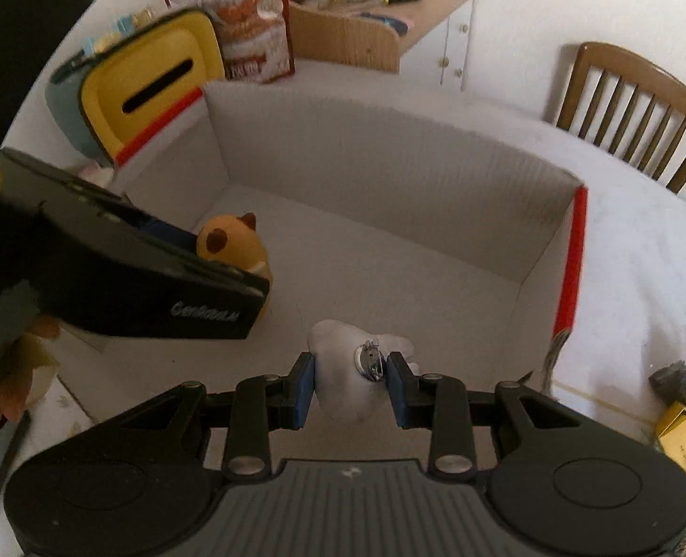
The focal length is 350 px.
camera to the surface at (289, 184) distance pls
28.2 centimeters
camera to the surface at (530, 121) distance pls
36.1 centimeters
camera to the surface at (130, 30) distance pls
22.9 centimeters
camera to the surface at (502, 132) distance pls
34.5 centimeters
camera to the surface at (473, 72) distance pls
89.4 centimeters
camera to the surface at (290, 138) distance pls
24.3 centimeters
